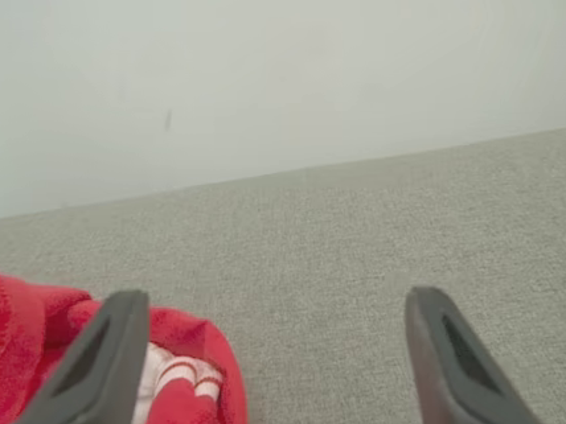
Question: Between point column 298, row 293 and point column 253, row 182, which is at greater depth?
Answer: Point column 253, row 182

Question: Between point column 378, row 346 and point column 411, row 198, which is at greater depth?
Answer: Point column 411, row 198

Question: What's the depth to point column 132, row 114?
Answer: Roughly 22.4 inches

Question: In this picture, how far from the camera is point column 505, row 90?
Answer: Roughly 22.0 inches

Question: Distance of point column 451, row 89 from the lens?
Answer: Roughly 22.1 inches

